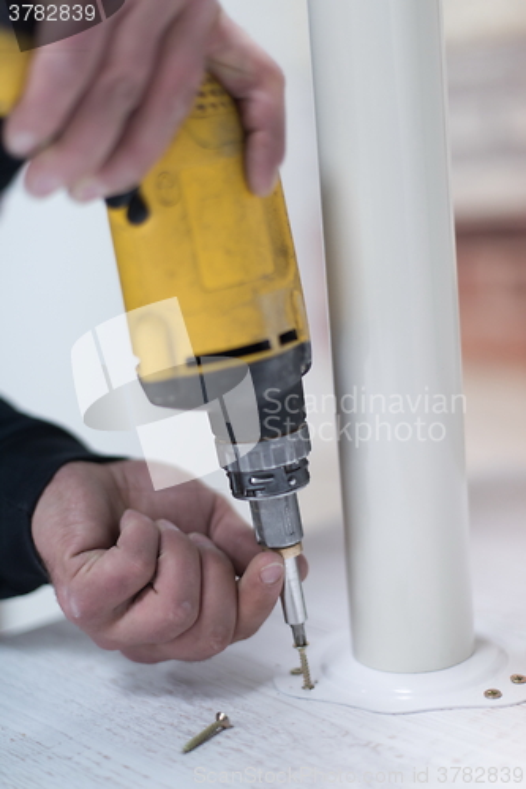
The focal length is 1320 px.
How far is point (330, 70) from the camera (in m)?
0.532
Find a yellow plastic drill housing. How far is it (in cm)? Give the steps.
Position in the image: (207, 251)
Opposite edges: (207, 78), (217, 362)
Size in the image = √((217 - 207)² + (362 - 78)²) = 284 px
Real size ≈ 11.1 cm
Distance = focal length · real size / size in the image = 1320 · 11.1 / 284 = 51.6 cm
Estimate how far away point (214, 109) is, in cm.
50.6
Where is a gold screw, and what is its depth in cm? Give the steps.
Position in the image: (209, 731)
Opposite edges: (184, 751), (226, 718)
Size in the image = √((226 - 184)² + (751 - 718)²) = 53 px
Real size ≈ 2.2 cm
Distance = focal length · real size / size in the image = 1320 · 2.2 / 53 = 54.8 cm
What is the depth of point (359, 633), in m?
0.585
